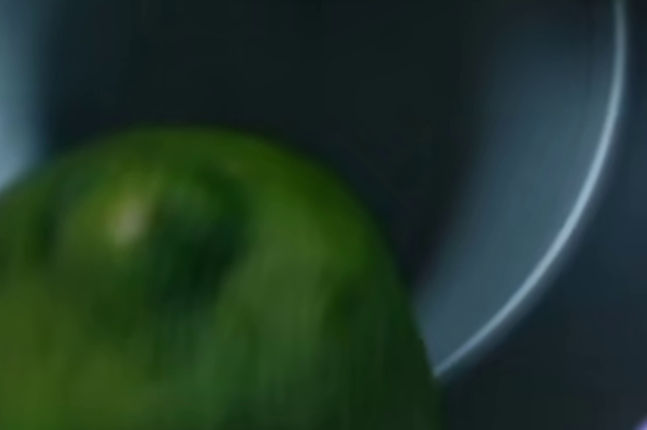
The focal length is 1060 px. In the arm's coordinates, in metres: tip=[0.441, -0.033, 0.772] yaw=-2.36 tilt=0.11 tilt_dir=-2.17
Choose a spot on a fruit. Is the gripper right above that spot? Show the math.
Fruit: at (184, 332)
Where the gripper would land: (265, 352)
Error right in the image: about -0.010 m
Error up in the image: about 0.013 m
Image right, in the arm's axes = (cos(yaw), sin(yaw)) = (cos(-2.36), sin(-2.36)) = (-0.710, -0.704)
Image up, in the arm's axes = (-sin(yaw), cos(yaw)) = (0.704, -0.710)
Move = error right * image right + error up * image up = -0.010 * (-0.710, -0.704) + 0.013 * (0.704, -0.710) = (0.016, -0.002) m
New position = tip + move = (0.441, -0.033) + (0.016, -0.002) = (0.457, -0.035) m
Length of the move = sqrt(0.016^2 + (-0.002)^2) = 0.016 m
Lined up (within 0.02 m)? 0.016 < 0.02, so yes
